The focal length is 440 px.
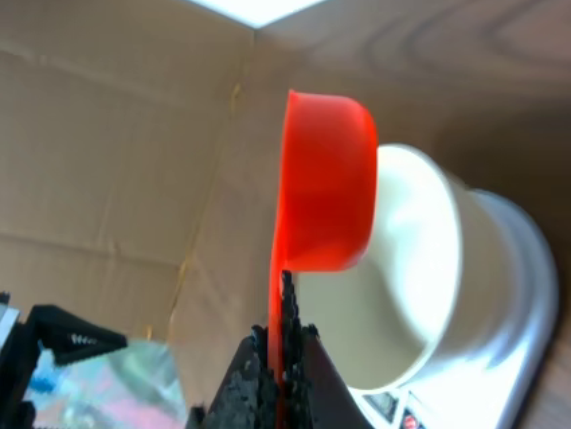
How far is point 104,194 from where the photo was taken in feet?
3.199

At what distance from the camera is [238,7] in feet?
2.916

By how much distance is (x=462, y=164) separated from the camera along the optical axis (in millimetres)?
377

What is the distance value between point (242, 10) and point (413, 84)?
572 millimetres

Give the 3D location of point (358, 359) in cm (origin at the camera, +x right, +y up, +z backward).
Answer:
(5.3, -10.7, -32.5)

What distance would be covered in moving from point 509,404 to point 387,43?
1.305 ft

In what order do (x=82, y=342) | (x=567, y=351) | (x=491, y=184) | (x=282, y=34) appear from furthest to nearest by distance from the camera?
(x=282, y=34) → (x=82, y=342) → (x=491, y=184) → (x=567, y=351)

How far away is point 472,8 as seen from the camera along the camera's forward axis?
40.6 cm

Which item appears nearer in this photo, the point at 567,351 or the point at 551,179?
the point at 567,351

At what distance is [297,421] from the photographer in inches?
2.55

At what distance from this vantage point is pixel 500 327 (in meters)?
0.272

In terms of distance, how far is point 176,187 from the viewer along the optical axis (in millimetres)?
1025

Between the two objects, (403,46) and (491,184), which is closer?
(491,184)

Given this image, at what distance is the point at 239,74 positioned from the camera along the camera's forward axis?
100.0cm

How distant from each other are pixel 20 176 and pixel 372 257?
0.841 meters

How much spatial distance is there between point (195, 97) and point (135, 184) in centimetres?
24.4

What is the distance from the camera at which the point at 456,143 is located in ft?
1.275

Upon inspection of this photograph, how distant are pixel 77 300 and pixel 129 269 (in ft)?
0.467

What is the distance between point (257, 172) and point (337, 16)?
292mm

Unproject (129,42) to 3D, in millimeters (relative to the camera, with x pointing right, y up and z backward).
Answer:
(-333, 367, -908)

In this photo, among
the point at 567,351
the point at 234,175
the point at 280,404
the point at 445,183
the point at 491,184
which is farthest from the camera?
the point at 234,175

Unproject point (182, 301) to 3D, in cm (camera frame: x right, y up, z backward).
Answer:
(-24.9, -20.9, -103.8)

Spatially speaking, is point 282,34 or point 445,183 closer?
point 445,183
